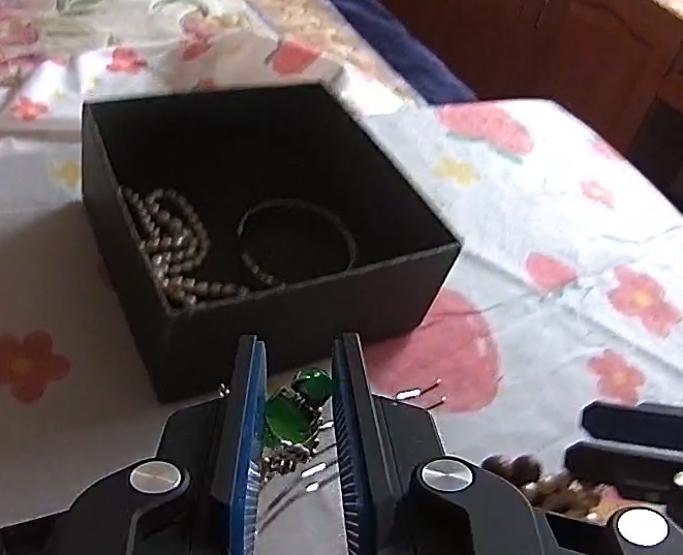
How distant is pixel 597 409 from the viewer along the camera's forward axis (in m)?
0.241

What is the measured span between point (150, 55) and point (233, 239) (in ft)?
2.416

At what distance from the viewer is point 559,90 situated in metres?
1.459

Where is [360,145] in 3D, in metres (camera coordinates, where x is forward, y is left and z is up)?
(0.302, -0.009, 0.063)

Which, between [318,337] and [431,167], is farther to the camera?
[431,167]

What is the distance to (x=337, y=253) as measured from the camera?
306 millimetres

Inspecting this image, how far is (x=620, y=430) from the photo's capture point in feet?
0.776

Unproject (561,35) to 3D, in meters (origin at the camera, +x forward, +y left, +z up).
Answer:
(1.400, -0.544, 0.570)

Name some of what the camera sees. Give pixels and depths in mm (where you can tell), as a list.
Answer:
- bead strand (177, 252)
- black box (301, 308): 228 mm
- thin dark bangle (301, 238)

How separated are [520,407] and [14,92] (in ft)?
2.492

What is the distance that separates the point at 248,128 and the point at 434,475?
0.258 m

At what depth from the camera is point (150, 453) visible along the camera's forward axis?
0.221 m

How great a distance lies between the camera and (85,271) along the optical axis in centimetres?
26.8

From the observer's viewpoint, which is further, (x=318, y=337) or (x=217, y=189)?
(x=217, y=189)

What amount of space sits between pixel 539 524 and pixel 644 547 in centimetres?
1.5

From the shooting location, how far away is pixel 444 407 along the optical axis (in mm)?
271

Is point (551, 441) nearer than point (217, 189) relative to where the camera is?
Yes

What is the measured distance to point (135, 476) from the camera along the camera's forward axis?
0.268 ft
